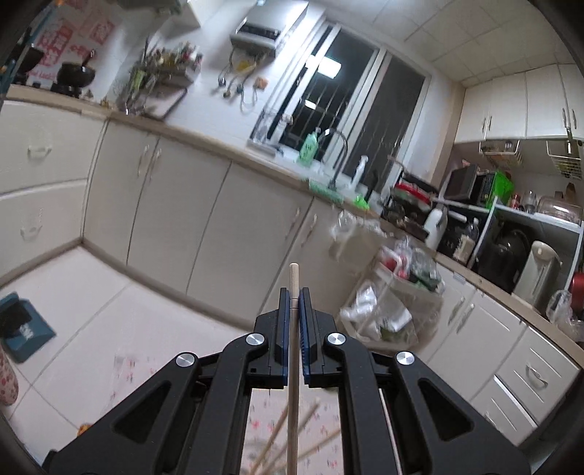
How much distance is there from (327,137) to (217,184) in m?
1.026

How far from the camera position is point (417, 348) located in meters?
0.898

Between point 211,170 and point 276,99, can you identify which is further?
point 276,99

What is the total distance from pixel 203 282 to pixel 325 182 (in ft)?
3.231

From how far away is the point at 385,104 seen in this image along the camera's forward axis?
1.533 m

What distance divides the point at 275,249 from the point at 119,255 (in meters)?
0.895

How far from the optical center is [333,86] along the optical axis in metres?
1.476

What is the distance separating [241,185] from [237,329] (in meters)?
0.743

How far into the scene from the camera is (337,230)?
951mm

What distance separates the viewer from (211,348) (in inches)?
35.35

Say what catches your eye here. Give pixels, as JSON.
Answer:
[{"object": "wooden chopstick", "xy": [294, 278]}]

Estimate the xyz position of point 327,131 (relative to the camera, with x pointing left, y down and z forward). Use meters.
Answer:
(-0.281, -0.797, 1.539)

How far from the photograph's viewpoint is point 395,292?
831 millimetres

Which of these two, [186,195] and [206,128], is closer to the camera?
[186,195]

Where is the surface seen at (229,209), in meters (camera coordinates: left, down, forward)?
(0.265, -0.126, 0.960)

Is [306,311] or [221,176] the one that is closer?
[306,311]

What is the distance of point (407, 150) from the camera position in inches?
61.53

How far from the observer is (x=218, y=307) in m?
1.086
